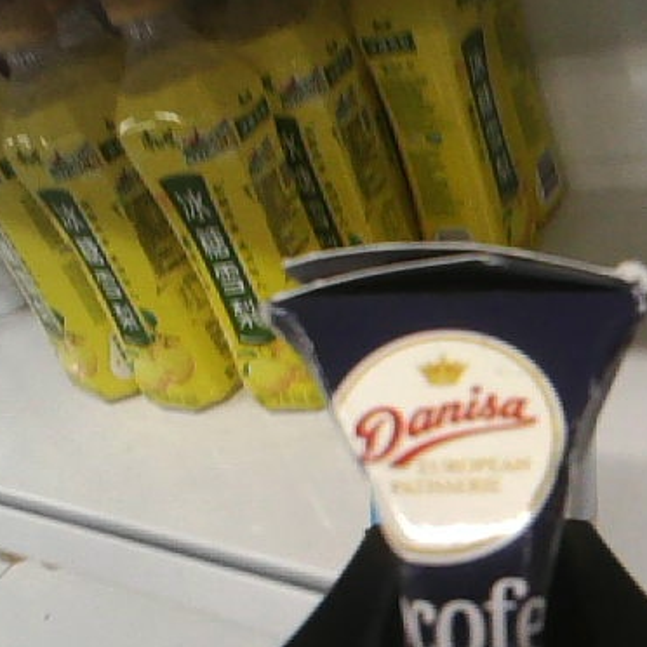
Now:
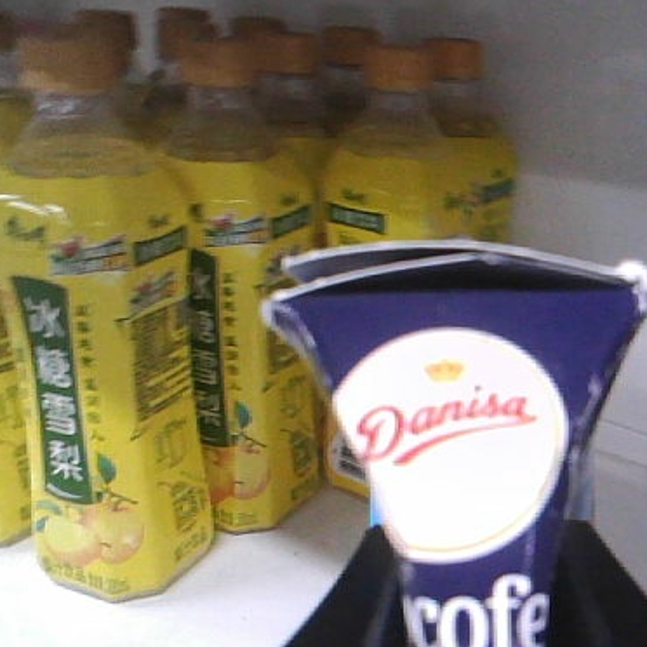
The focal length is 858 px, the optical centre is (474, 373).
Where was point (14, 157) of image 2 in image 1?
[127, 83]
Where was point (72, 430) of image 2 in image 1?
[242, 288]
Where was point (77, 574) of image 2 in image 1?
[284, 398]
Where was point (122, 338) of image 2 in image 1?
[252, 202]
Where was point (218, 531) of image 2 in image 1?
hidden
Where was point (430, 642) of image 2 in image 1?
moved
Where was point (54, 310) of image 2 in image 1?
[198, 195]
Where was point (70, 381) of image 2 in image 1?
[228, 249]
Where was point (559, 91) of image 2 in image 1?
out of view
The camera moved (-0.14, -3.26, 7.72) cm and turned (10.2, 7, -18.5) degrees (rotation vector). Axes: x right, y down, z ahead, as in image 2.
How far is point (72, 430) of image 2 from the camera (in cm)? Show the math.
Same point in image 1: (242, 288)
Lens distortion: small
With the camera's turn undone = (242, 288) rotated by (-10.2, -7, 18.5) degrees = (146, 350)
Parallax in y = 350 - 430 = -80 px
Pixels from centre = 350 - 373 = -23 px
Depth = (focal length × move down - pixels from centre × move ahead) / parallax = (858 × (-3.26) - (-23) × 7.72) / (-80) = (-2797.08 - (-177.56)) / (-80) = -2619.52 / (-80) = 32.7 cm
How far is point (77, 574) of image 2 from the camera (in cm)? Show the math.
Same point in image 1: (284, 398)
Lens distortion: small
With the camera's turn undone = (284, 398) rotated by (-10.2, -7, 18.5) degrees = (145, 471)
Parallax in y = 471 - 574 = -103 px
Pixels from centre = 471 - 373 = 98 px
Depth = (focal length × move down - pixels from centre × move ahead) / parallax = (858 × (-3.26) - 98 × 7.72) / (-103) = (-2797.08 - 756.56) / (-103) = -3553.64 / (-103) = 34.5 cm
